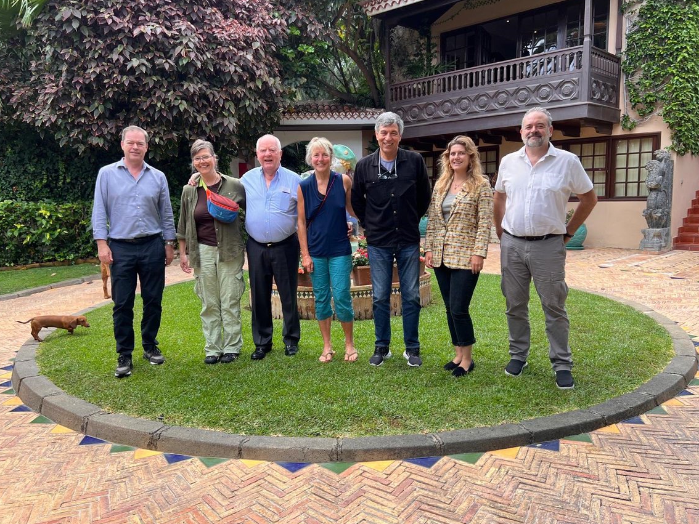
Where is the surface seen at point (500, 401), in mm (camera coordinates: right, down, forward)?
(1057, 978, 3620)

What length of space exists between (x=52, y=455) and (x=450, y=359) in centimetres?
311

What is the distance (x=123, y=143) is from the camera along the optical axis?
14.0 feet

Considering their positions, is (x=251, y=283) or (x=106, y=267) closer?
(x=251, y=283)

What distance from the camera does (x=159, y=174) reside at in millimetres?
4593

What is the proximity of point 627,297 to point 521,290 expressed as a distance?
4364 millimetres

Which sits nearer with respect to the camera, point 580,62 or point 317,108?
point 580,62

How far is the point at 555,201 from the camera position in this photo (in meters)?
3.70

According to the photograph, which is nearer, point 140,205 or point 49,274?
point 140,205

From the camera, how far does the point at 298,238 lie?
461 cm

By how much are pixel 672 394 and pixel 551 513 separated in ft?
6.98

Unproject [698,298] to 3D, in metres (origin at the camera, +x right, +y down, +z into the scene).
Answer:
(4.83, 0.50, 7.21)

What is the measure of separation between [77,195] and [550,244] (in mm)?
12475

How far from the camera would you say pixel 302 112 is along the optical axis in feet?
48.7

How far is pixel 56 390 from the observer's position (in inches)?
163

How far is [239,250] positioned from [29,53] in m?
9.62

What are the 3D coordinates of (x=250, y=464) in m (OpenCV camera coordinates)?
(-0.59, 1.20, 3.05)

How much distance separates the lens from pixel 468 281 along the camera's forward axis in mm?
3957

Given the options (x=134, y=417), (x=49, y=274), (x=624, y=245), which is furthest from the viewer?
(x=624, y=245)

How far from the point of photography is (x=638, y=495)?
2.64m

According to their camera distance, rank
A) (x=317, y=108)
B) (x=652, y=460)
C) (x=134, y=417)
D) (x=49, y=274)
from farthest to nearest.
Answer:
(x=317, y=108) → (x=49, y=274) → (x=134, y=417) → (x=652, y=460)

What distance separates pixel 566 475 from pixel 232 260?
3.06m

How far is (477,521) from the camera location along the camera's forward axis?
2.45 metres
